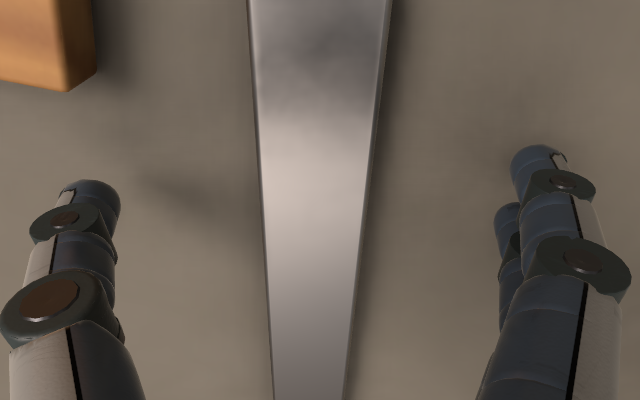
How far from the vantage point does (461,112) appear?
0.125 m

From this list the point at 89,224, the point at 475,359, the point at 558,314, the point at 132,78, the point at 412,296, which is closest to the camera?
the point at 558,314

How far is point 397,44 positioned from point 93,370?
105 mm

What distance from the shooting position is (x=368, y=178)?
0.398 feet

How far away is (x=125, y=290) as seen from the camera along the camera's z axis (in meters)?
0.170

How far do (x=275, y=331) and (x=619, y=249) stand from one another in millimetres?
141

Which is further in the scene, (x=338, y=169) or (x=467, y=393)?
(x=467, y=393)

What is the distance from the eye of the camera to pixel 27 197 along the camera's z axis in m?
0.142

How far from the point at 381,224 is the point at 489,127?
5.0cm

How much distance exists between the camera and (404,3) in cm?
10.7

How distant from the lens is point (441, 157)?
5.27 inches

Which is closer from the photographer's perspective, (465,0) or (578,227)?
(578,227)

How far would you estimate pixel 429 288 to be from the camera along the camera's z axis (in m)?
0.170

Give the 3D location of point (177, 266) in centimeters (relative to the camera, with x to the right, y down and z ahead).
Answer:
(-5.8, 2.7, 16.2)

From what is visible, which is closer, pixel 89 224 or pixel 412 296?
pixel 89 224

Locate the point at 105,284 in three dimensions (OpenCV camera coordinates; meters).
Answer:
(-0.046, 0.018, 0.086)

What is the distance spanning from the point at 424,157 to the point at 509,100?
3.1 cm

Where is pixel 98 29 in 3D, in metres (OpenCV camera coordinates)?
(-0.062, -0.047, 0.110)

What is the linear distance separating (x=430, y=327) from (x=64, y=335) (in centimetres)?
15.5

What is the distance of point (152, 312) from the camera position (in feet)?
0.584

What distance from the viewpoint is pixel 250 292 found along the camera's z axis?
6.73 inches

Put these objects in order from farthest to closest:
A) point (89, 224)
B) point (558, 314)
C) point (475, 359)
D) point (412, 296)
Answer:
point (475, 359) → point (412, 296) → point (89, 224) → point (558, 314)

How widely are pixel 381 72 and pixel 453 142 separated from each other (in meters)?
0.042
